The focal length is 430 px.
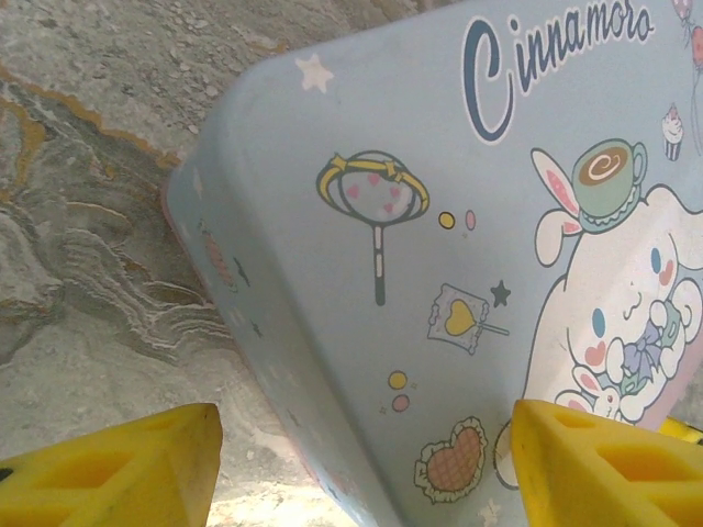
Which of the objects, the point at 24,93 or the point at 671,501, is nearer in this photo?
the point at 671,501

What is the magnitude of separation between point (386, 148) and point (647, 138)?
3.53 inches

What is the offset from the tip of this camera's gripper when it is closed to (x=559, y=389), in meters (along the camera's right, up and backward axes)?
(0.047, 0.005, -0.010)

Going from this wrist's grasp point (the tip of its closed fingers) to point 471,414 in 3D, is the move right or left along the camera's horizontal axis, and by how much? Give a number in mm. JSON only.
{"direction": "right", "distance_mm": 22}

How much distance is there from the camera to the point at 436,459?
0.084m

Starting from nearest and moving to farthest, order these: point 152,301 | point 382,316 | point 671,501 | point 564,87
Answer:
1. point 671,501
2. point 382,316
3. point 564,87
4. point 152,301

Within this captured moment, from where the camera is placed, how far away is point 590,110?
108mm

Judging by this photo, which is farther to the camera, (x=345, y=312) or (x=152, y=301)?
(x=152, y=301)

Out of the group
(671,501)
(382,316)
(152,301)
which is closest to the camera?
(671,501)

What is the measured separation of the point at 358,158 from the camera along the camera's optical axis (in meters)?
0.075

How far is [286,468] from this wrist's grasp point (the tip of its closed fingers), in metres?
0.067

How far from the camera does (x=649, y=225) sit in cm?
12.3

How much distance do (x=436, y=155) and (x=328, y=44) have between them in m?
0.028

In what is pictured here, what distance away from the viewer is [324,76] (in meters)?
0.073

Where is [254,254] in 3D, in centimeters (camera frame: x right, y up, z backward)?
(-1.8, 0.2, -7.4)

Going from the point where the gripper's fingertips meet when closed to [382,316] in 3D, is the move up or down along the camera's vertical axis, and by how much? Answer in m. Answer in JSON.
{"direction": "up", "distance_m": 0.026}

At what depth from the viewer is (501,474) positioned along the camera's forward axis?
9.2 centimetres

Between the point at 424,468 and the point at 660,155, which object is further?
the point at 660,155

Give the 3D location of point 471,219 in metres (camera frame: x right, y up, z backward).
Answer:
(0.023, 0.009, -0.088)

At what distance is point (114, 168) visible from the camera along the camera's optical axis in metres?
0.117

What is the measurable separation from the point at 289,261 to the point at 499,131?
55 millimetres

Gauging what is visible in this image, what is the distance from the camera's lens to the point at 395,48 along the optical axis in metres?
0.080

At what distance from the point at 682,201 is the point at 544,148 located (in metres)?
0.066

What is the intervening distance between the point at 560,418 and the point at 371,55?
7.6 centimetres

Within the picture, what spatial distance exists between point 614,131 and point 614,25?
0.027 meters

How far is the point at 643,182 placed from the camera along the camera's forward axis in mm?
120

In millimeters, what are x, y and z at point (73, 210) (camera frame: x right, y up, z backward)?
(-75, 14, -112)
